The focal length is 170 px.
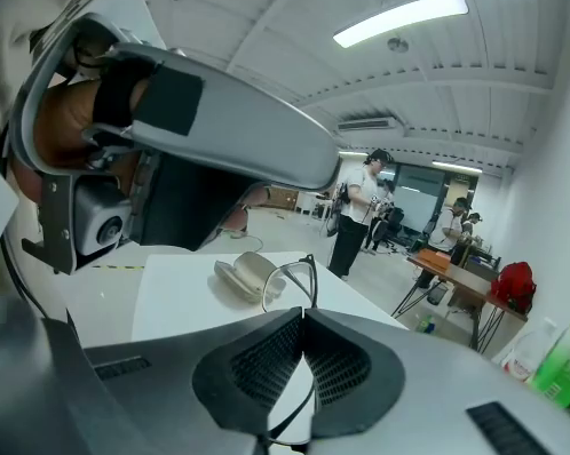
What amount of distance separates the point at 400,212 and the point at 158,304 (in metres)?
5.101

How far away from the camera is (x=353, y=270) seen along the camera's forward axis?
240.4 cm

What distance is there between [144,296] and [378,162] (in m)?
1.930

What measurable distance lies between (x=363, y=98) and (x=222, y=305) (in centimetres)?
357.4

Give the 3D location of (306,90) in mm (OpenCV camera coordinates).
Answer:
(355, -2607, 2789)

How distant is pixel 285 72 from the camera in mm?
2339

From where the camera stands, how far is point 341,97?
8.008 feet

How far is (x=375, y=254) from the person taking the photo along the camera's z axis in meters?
3.281

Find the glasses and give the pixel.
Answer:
(290,280)

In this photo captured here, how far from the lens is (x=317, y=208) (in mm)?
4826

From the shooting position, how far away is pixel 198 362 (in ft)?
0.132

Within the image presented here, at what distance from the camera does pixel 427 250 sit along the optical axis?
1200mm

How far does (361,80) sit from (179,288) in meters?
3.185

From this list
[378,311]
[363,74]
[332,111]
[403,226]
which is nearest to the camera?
[378,311]

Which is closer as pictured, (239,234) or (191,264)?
(191,264)

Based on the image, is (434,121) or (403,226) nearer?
(434,121)

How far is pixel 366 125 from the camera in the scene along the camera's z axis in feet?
9.721

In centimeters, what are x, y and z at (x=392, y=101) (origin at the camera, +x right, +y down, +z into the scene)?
(175.2, -214.0, 221.1)
